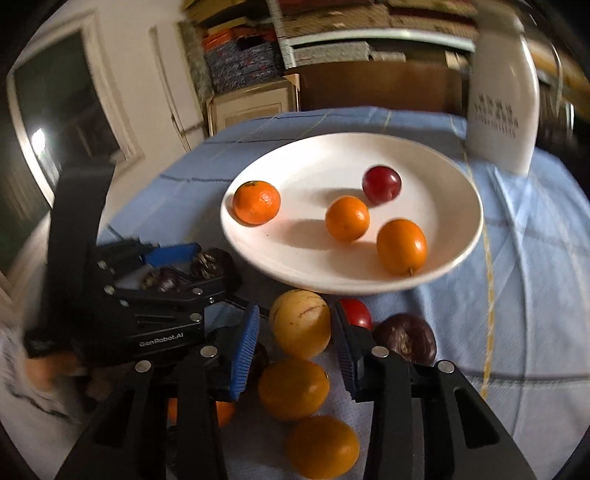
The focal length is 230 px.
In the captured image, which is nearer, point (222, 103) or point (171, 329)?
point (171, 329)

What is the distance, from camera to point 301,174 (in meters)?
0.28

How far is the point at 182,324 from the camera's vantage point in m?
0.11

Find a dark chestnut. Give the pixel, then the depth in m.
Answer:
(406, 337), 0.115 m

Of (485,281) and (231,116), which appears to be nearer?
(485,281)

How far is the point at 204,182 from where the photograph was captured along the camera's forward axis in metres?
0.36

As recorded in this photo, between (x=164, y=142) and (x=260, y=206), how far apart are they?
4.392 feet

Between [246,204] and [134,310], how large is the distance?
130 mm

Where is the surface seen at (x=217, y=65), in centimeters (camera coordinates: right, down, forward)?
(-52.7, -124.5, 106.5)

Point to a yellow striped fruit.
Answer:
[301, 323]

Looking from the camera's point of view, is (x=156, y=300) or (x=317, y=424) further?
(x=156, y=300)

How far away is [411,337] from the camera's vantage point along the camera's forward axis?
0.374 feet

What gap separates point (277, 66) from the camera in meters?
0.99

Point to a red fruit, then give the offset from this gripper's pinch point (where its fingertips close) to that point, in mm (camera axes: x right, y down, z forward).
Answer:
(356, 313), offset (34, -1, -2)

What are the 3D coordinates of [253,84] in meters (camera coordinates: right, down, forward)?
(-0.265, -1.015, 1.092)

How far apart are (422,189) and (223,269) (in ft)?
0.73

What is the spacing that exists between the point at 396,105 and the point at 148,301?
1.18 meters

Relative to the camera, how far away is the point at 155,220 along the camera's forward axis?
0.31m

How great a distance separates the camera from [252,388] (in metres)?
0.13

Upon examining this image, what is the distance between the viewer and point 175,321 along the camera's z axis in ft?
0.36
